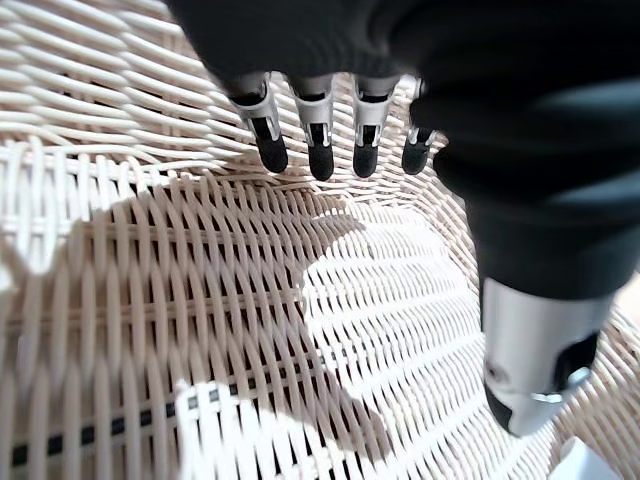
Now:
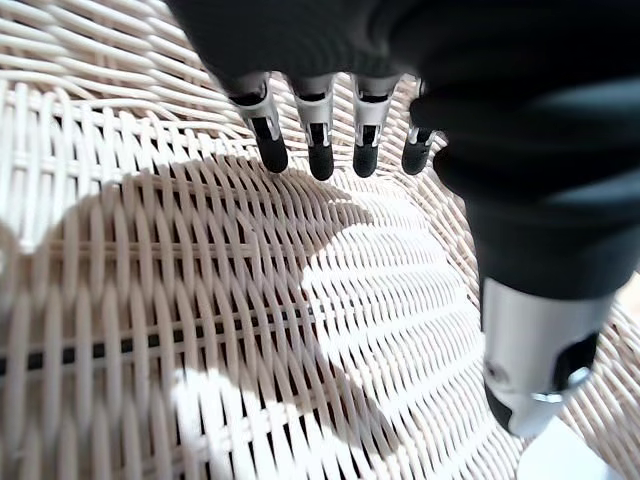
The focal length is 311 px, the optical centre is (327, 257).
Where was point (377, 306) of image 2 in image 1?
[389, 347]
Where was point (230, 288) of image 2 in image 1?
[243, 344]
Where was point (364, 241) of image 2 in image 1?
[374, 276]
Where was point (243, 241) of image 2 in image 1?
[254, 289]
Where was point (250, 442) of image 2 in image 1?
out of view
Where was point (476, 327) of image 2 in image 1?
hidden
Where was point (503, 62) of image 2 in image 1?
on the gripper
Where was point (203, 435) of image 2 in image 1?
out of view
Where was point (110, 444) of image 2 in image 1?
out of view
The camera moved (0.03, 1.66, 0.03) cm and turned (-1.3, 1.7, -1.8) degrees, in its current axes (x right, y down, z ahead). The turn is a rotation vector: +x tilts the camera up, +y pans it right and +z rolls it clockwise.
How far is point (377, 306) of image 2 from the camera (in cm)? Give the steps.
Same point in image 1: (389, 347)
Lens distortion: small
Without the rotation = (389, 347) rotated by (1.3, -1.7, 1.8) degrees = (376, 341)
Disparity in y = 341 − 306 = 35 px
Pixels from centre = 341 − 257 = 84 px
Depth = (focal length × move down − pixels from centre × move ahead) / disparity = (311 × 1.66 − 84 × 0.03) / 35 = (516.26 − 2.52) / 35 = 513.74 / 35 = 14.7 cm
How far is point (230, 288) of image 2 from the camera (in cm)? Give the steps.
Same point in image 1: (243, 344)
Lens distortion: small
Without the rotation = (243, 344) rotated by (1.3, -1.7, 1.8) degrees = (231, 334)
Disparity in y = 334 − 288 = 46 px
Pixels from centre = 334 − 257 = 77 px
Depth = (focal length × move down − pixels from centre × move ahead) / disparity = (311 × 1.66 − 77 × 0.03) / 46 = (516.26 − 2.31) / 46 = 513.95 / 46 = 11.2 cm
